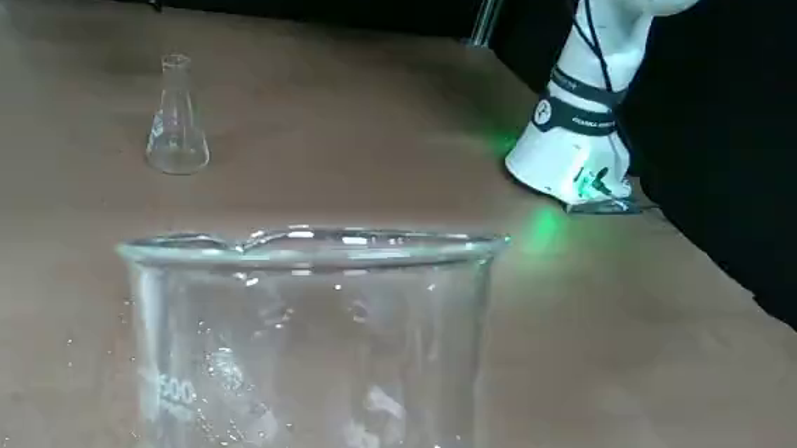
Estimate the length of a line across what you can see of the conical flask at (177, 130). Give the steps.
Physical span: about 15.5 cm
Edges: (177, 54), (177, 173)
Span in the image = 173 - 54 = 119 px
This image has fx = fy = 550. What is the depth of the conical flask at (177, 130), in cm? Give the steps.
Distance from the camera = focal length * physical span / span in the image = 550 * 15.5 / 119 = 71.6 cm
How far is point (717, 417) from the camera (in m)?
0.602
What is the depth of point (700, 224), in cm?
87.5
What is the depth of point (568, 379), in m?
0.604
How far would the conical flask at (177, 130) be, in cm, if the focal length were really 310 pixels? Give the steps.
Distance from the camera = focal length * physical span / span in the image = 310 * 15.5 / 119 = 40.4 cm
